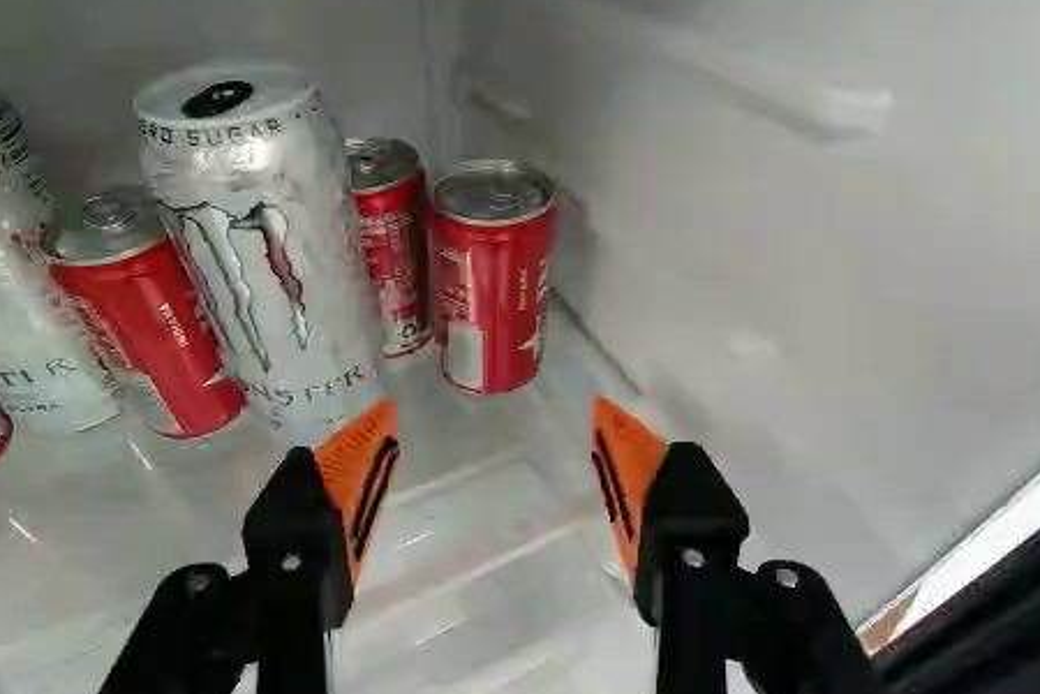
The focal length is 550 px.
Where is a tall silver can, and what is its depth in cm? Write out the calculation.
Position in the image: (266, 257)
Endpoints: (192, 281), (354, 213)
Span in the image = √((354 - 192)² + (281 - 213)²) = 176 px
True span ≈ 6.1 cm
Depth = focal length × true span / span in the image = 550 × 6.1 / 176 = 19.1 cm
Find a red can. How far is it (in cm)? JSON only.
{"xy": [495, 276], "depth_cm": 23.3}
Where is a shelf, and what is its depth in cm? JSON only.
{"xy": [461, 637], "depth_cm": 36.9}
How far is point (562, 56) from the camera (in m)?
0.256
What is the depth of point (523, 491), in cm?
44.0
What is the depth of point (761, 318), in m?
0.198
